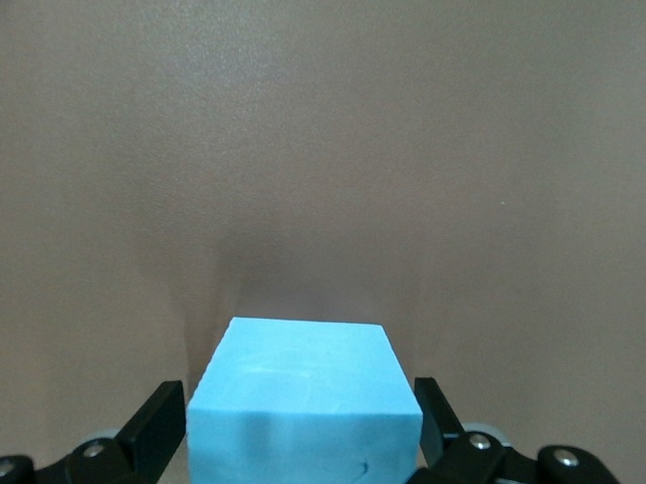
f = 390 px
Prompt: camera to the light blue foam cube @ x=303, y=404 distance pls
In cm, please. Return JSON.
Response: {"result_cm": 10.2}

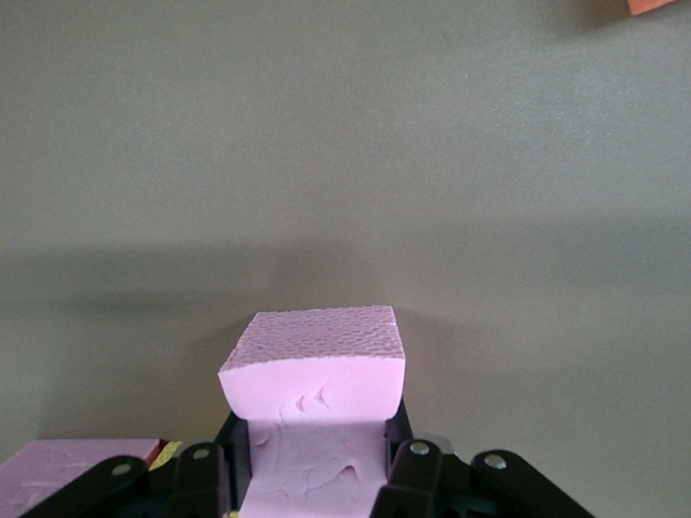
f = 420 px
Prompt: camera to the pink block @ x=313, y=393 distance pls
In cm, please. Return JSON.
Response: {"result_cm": 13.2}

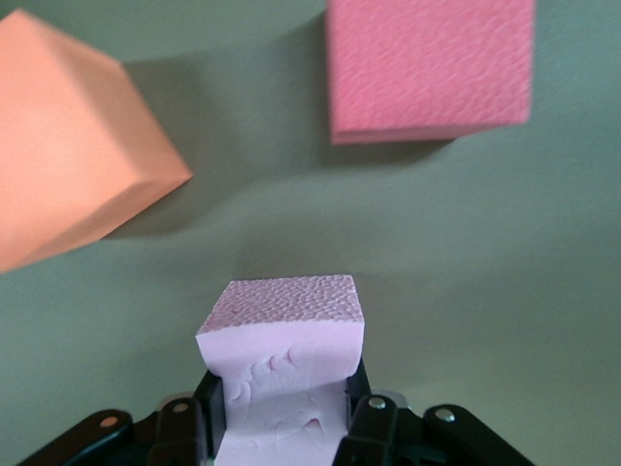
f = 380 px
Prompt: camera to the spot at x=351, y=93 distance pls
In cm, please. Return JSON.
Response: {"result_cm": 11.6}

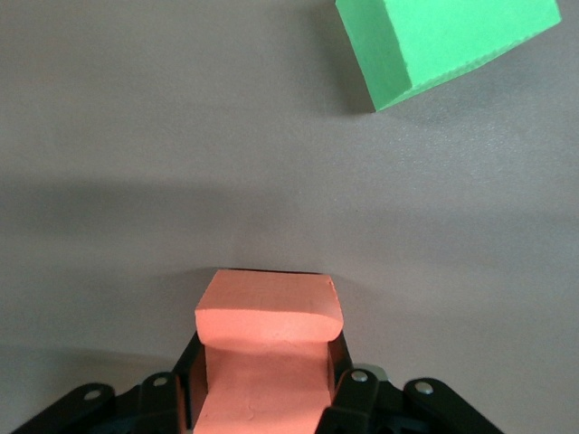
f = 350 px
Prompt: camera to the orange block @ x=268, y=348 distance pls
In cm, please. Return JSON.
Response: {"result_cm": 13.5}

